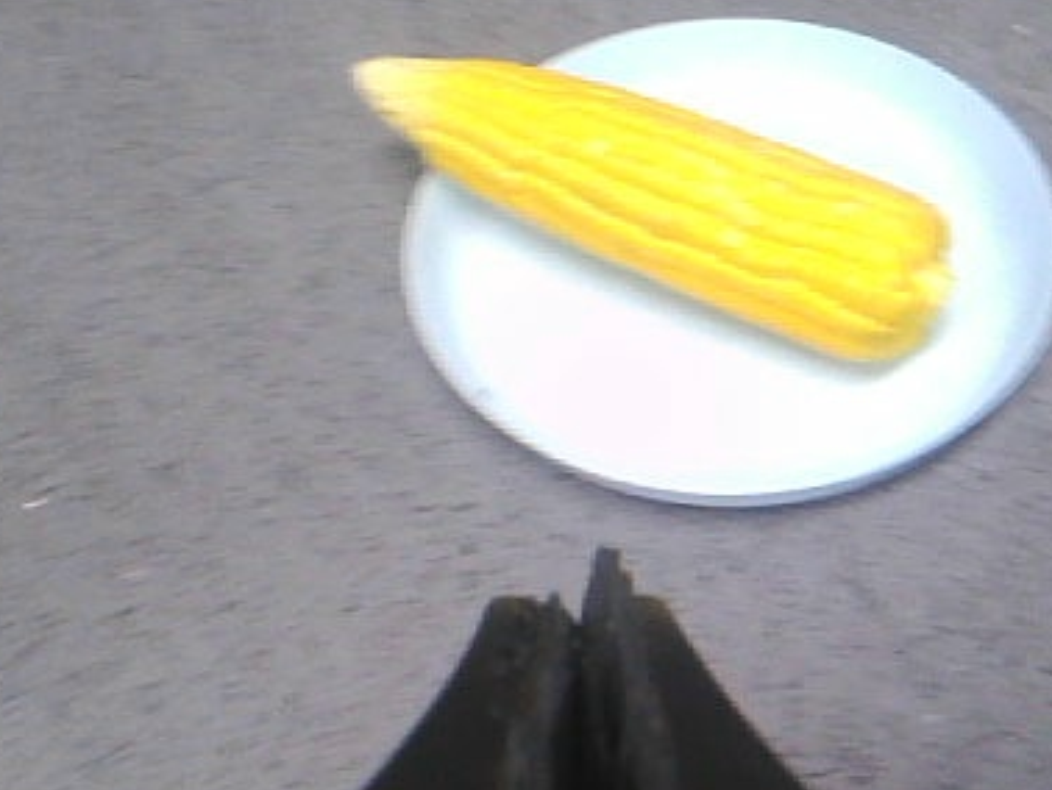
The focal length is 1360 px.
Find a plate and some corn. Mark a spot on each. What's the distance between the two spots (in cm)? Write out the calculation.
Plate: pixel (616, 376), depth ≈ 37.8 cm
Corn: pixel (758, 226), depth ≈ 35.0 cm
Difference across the image ≈ 5.2 cm
Depth difference = 37.8 - 35.0 = 2.8 cm
Total distance = √(difference across the image² + depth difference²) = √(5.2² + 2.8²) = 5.9 cm
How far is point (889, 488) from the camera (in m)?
0.35
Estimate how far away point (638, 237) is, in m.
0.37
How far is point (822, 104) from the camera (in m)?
0.43
